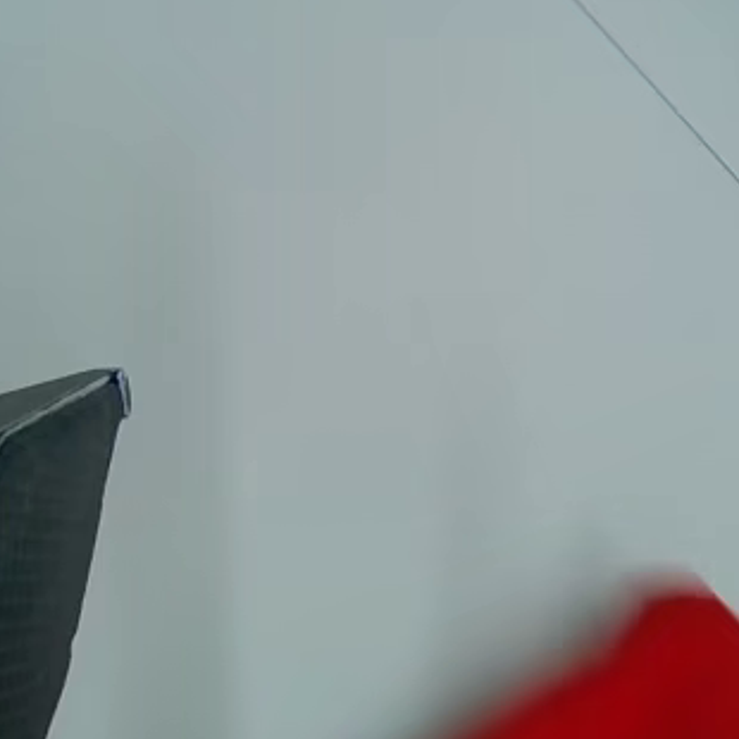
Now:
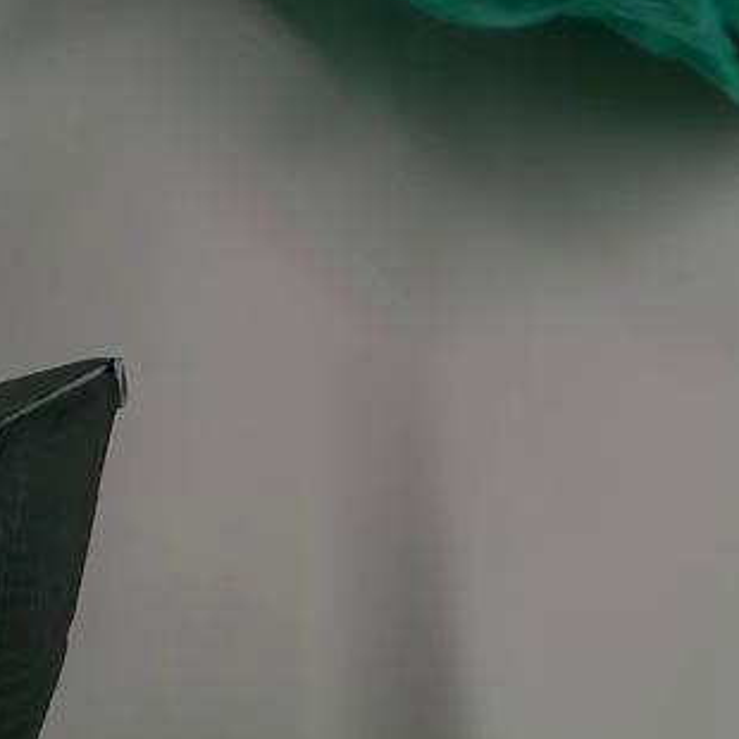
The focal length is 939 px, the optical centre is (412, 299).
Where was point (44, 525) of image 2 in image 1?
on the gripper
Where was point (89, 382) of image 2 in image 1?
on the gripper
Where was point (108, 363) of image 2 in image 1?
on the gripper
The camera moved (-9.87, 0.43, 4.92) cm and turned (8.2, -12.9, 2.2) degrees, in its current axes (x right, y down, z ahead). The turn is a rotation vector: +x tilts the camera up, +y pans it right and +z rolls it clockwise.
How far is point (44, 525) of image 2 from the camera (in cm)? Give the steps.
Match in image 1: it moves with the camera, so can't triangulate
Estimated depth ≈ 7.9 cm
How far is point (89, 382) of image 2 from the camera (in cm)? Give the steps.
Match in image 1: it moves with the camera, so can't triangulate
Estimated depth ≈ 9.3 cm
